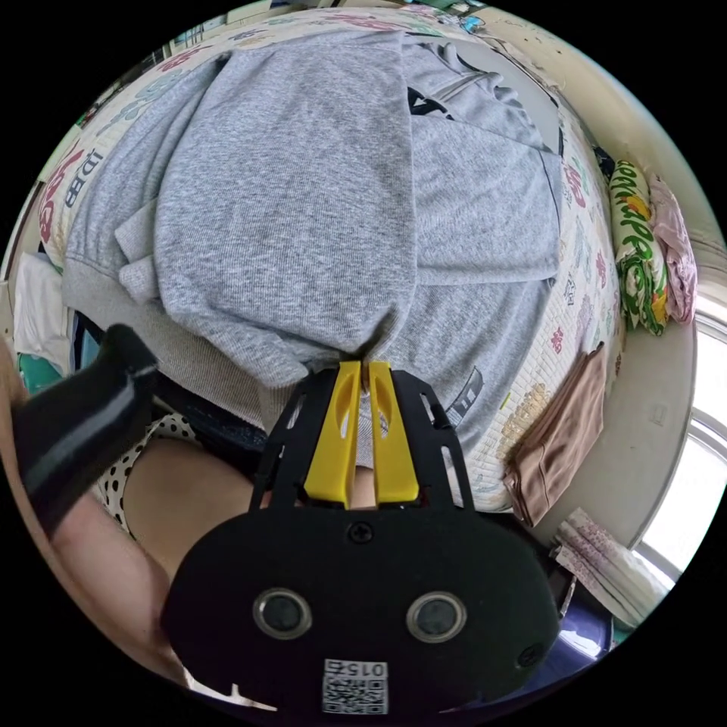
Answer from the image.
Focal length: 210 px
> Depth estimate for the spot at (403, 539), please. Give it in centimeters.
Approximately 4.4cm.
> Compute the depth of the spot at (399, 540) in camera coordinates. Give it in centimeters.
That's 4.4cm.
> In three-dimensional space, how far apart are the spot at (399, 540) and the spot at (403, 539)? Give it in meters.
They're about 0.001m apart.
